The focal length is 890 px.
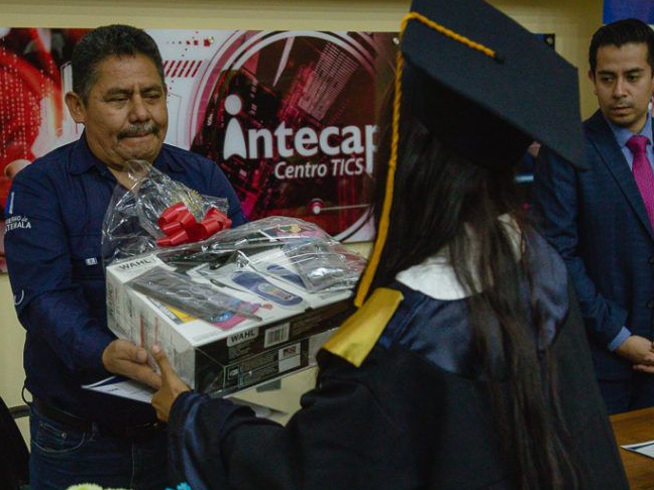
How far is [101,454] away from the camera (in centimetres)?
198

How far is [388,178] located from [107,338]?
81 centimetres

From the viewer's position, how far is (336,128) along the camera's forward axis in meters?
3.80

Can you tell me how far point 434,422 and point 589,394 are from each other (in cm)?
25

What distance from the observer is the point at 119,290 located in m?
1.56

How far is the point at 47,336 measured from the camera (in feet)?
5.90

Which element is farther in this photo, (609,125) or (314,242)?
(609,125)

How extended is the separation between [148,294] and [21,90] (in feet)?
6.52

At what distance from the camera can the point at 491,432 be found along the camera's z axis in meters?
1.10

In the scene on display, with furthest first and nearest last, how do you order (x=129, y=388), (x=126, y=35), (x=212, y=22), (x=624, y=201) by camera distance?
(x=212, y=22) > (x=624, y=201) > (x=126, y=35) > (x=129, y=388)

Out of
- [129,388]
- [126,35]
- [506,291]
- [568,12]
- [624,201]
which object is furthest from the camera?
[568,12]

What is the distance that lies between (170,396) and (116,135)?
771 mm

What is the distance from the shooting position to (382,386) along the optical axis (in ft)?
3.61

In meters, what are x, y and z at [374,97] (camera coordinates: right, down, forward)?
(0.21, -0.64, 3.89)

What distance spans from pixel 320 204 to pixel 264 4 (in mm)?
853

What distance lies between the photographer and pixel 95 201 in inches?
77.8

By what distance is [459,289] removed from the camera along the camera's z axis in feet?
3.68

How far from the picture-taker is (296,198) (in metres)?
3.74

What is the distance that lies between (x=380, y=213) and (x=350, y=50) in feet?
8.84

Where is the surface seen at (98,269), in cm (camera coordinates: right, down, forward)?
(-50, 5, 194)

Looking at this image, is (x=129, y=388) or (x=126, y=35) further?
(x=126, y=35)

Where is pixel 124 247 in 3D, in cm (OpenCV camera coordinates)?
(-40, 0, 173)

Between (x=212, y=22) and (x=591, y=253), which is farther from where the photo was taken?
(x=212, y=22)
